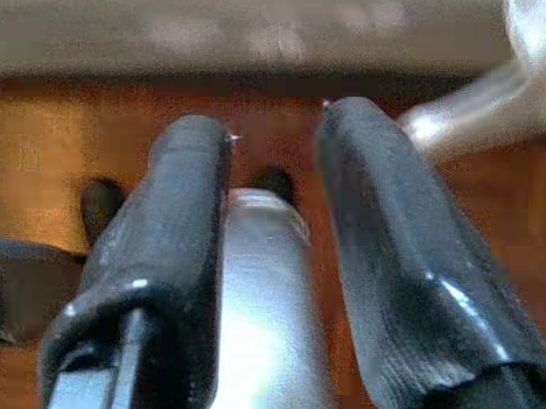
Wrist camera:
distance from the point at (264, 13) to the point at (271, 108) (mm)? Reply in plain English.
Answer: Close to 336 mm.
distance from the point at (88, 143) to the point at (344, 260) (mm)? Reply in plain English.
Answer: Close to 657 mm.
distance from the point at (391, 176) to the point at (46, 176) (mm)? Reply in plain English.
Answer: Close to 699 mm.
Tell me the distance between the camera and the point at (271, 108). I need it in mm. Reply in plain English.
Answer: It's roughly 651 mm from the lens.
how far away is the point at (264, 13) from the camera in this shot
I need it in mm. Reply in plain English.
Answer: Close to 315 mm.
